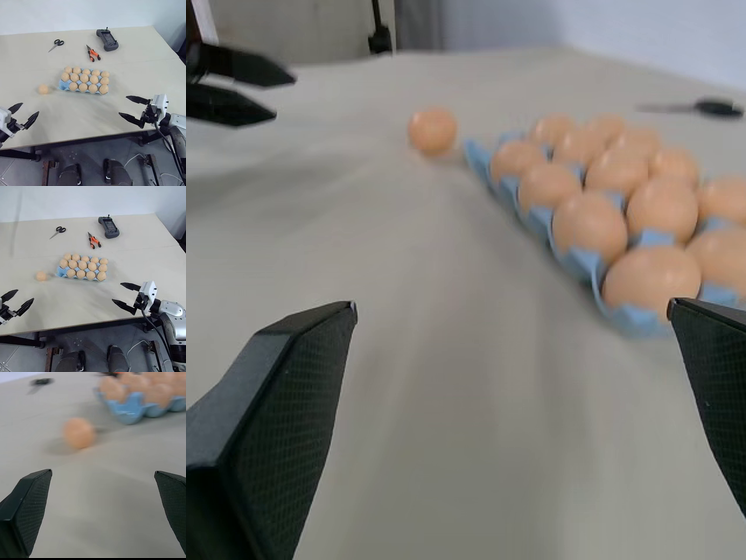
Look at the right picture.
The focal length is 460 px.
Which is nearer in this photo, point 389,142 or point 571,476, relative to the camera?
point 571,476

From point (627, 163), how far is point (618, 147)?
23 mm

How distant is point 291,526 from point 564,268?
0.225 m

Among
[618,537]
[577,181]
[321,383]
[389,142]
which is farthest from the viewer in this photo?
[389,142]

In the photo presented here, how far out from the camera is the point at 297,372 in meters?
0.073

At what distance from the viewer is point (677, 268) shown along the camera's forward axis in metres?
0.215

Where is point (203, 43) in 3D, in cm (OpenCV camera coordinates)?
(-18.3, -16.5, 32.9)

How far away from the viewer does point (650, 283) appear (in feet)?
0.705

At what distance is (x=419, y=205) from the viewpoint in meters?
0.360

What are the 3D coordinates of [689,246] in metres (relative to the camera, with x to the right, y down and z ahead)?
(0.119, -0.018, 0.239)

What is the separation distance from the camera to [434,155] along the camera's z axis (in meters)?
0.438

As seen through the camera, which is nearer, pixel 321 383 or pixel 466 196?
pixel 321 383

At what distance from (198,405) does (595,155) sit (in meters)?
0.317

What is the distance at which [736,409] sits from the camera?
0.074 metres

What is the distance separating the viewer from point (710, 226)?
24.8cm

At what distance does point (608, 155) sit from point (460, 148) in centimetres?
18.3

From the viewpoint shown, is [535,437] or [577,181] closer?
[535,437]

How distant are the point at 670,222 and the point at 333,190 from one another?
0.264 m

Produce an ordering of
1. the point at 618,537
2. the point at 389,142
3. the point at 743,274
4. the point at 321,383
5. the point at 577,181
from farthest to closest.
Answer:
the point at 389,142 > the point at 577,181 > the point at 743,274 > the point at 618,537 > the point at 321,383

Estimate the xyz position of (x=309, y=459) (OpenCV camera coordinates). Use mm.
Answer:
(-25, 29, 77)

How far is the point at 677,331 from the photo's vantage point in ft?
0.330

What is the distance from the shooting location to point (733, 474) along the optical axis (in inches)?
2.96

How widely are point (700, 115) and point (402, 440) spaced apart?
569 millimetres
